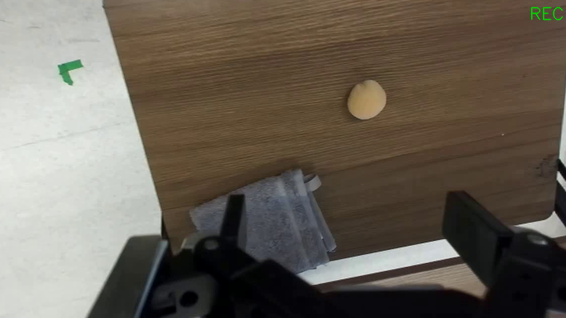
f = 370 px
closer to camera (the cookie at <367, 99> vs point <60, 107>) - the cookie at <367, 99>
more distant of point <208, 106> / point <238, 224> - point <208, 106>
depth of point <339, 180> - 582 mm
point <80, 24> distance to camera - 1171 mm
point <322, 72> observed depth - 527 mm
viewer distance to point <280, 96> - 530 mm
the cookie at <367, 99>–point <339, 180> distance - 136 mm
